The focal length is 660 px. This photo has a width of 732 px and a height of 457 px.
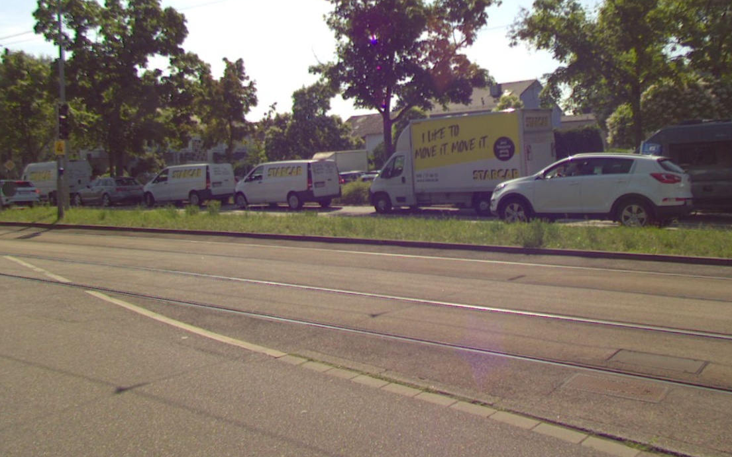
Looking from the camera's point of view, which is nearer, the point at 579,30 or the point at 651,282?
the point at 651,282

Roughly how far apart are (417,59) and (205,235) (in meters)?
12.8

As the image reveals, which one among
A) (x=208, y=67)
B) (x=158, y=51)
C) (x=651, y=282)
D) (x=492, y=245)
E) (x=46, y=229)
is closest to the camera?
(x=651, y=282)

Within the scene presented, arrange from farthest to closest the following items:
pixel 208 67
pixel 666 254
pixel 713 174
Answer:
pixel 208 67, pixel 713 174, pixel 666 254

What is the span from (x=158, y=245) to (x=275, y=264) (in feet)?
17.0

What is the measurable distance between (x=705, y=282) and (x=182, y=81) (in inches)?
1416

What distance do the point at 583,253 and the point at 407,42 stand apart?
611 inches

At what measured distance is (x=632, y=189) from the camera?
43.0 ft

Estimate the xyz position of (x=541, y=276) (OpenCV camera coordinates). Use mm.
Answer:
(2389, 620, 9003)

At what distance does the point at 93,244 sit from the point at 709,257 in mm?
13107

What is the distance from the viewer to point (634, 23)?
1899 cm

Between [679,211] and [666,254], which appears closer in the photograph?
[666,254]

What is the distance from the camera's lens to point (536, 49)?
1944cm

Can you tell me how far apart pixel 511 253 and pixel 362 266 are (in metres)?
2.54

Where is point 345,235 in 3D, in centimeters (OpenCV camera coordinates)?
(-41, 13, 1392)

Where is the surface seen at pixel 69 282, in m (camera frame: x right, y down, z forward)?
(-4.45, 0.77, 10.23)

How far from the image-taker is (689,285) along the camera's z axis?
7927 millimetres

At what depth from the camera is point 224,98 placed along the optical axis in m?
32.3

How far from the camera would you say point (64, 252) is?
46.1 ft

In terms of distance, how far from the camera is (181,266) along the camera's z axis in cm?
1134

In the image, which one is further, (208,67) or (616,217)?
(208,67)

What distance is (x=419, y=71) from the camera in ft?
80.0

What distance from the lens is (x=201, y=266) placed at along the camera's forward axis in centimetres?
1122
